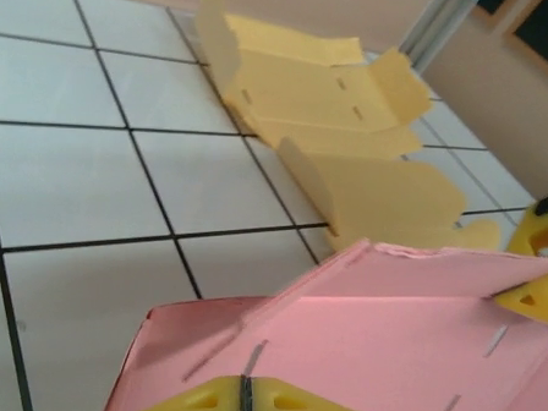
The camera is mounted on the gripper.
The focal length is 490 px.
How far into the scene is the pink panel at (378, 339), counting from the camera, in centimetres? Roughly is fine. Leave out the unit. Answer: 18
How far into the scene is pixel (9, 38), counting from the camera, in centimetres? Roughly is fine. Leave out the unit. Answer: 35
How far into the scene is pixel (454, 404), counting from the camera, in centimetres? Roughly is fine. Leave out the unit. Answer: 23
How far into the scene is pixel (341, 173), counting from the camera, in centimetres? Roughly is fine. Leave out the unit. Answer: 43
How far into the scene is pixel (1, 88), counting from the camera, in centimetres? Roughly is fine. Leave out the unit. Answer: 31
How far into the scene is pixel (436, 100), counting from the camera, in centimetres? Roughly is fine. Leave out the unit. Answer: 69
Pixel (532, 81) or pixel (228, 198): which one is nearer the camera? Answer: pixel (228, 198)
